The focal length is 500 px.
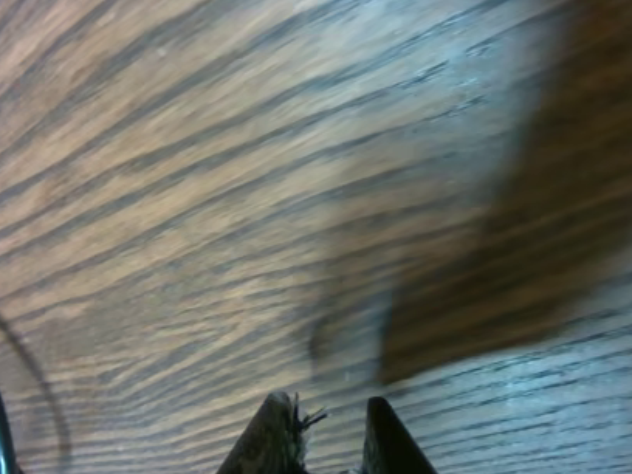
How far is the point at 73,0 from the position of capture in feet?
0.292

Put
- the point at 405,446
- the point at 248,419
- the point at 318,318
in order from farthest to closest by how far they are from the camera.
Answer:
the point at 248,419, the point at 318,318, the point at 405,446

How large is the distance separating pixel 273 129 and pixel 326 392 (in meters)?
0.058

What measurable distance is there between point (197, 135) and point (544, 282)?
65 millimetres

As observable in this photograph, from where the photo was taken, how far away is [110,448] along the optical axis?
0.505 feet

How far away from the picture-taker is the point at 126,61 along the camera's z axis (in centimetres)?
9.1

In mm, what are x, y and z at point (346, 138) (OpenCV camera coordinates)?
(5, -16, 82)

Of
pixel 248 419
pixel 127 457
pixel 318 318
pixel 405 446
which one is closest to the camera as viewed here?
pixel 405 446

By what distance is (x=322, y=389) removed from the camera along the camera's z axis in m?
0.110

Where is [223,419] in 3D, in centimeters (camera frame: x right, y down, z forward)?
(-2.3, 4.6, 12.7)

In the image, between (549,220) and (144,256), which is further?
(144,256)

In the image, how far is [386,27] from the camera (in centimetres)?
7.2

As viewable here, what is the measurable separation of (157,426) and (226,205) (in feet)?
0.253

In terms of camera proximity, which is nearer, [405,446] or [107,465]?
[405,446]

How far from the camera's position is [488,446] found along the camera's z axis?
0.329 feet

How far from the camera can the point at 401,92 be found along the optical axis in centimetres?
7.5

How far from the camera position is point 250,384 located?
0.118 metres

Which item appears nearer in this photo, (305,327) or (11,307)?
(305,327)

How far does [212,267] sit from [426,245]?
4.5 cm

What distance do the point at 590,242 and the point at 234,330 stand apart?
0.073m

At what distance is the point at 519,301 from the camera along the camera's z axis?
0.275 ft

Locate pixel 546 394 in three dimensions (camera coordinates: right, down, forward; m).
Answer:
(0.042, 0.029, 0.090)

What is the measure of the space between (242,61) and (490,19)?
3.9 cm
